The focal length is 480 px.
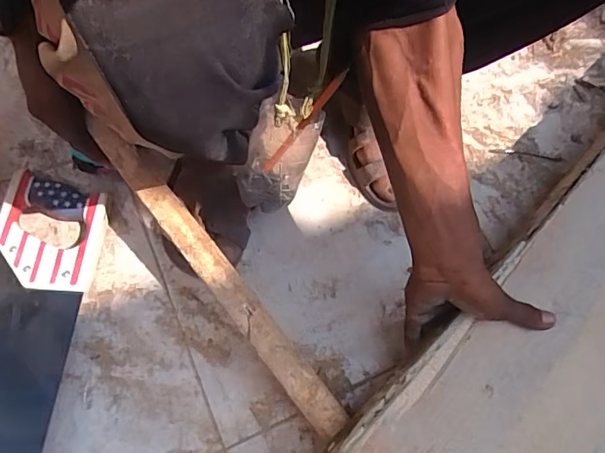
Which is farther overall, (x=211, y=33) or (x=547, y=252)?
(x=547, y=252)

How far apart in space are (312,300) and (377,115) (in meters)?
0.252

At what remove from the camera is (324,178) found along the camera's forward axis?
64.4cm

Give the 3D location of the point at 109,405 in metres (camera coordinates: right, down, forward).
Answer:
(-0.204, 0.189, 0.508)

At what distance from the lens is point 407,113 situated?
39.2 cm

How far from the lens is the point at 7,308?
1.656 ft

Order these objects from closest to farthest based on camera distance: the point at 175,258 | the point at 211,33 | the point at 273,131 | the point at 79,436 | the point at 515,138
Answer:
the point at 211,33 → the point at 273,131 → the point at 79,436 → the point at 175,258 → the point at 515,138

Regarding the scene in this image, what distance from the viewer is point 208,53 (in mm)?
221

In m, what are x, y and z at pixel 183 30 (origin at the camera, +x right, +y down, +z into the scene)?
(-0.052, -0.086, 0.212)

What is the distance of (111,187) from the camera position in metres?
0.611

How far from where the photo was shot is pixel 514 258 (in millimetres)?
489

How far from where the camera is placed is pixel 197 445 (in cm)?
50.0

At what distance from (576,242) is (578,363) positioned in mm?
125

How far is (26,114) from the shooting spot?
25.06 inches

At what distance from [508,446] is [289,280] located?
0.933 ft

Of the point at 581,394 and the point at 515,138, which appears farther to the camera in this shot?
the point at 515,138

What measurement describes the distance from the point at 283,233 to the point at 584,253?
1.104ft

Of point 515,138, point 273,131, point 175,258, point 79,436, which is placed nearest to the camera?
point 273,131

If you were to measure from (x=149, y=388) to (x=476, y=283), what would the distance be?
355mm

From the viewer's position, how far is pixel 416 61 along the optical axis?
386 millimetres

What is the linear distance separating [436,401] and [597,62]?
65.2 centimetres

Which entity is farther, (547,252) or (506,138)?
(506,138)

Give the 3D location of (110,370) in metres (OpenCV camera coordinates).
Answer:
(-0.208, 0.156, 0.521)
